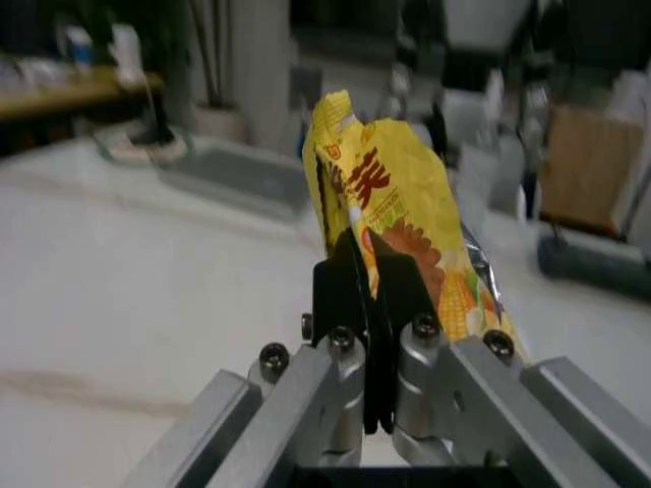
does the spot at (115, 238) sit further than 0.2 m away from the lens Yes
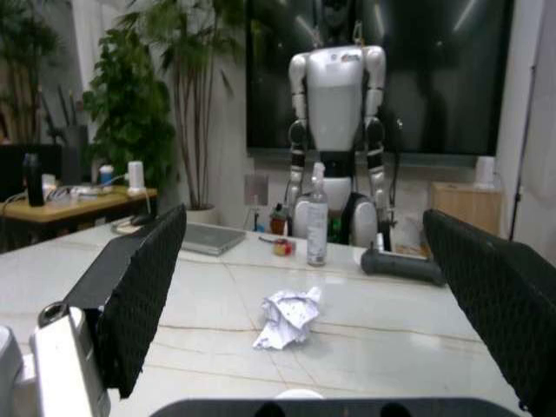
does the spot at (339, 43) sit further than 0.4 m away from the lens Yes
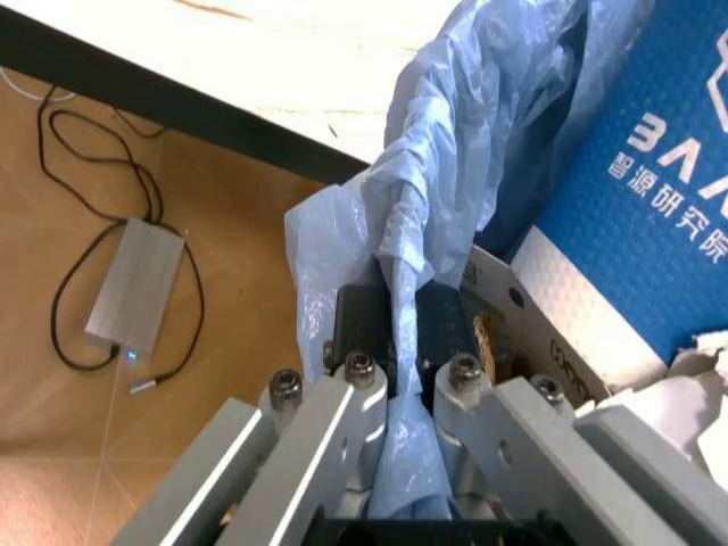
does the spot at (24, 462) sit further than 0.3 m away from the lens Yes
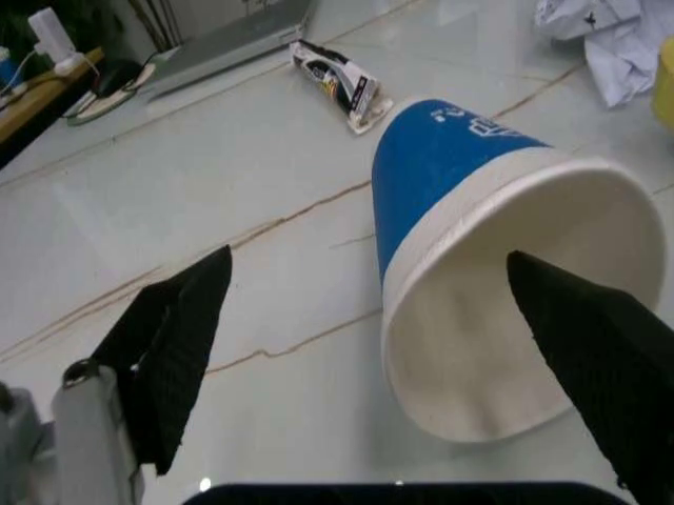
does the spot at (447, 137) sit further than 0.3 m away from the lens No
